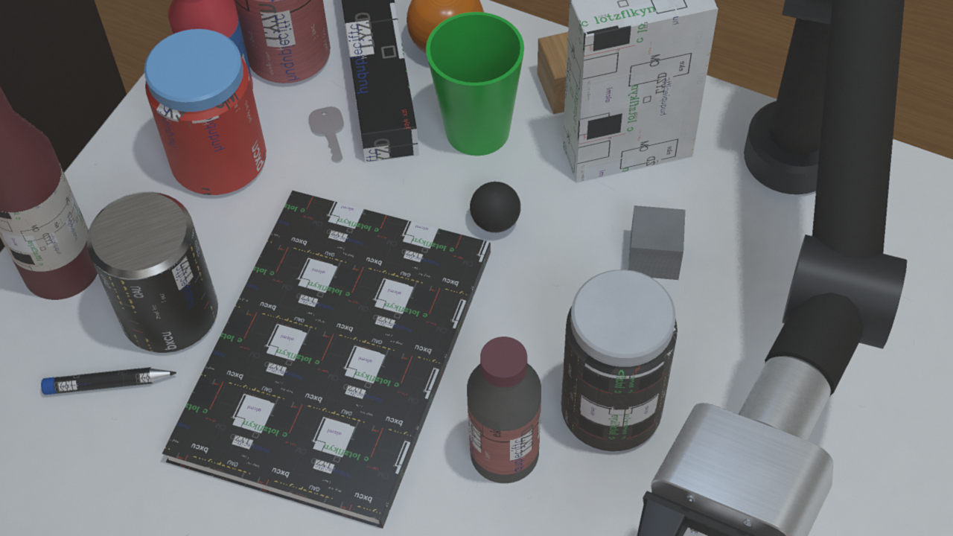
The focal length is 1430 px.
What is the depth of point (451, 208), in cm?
113.3
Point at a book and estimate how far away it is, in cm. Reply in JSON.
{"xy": [331, 358], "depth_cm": 104.4}
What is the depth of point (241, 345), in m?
1.052
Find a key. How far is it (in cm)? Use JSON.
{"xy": [328, 128], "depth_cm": 117.7}
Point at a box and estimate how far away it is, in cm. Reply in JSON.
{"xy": [634, 82], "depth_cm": 105.8}
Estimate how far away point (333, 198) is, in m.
1.141
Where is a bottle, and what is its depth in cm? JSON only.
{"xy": [504, 412], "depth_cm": 91.9}
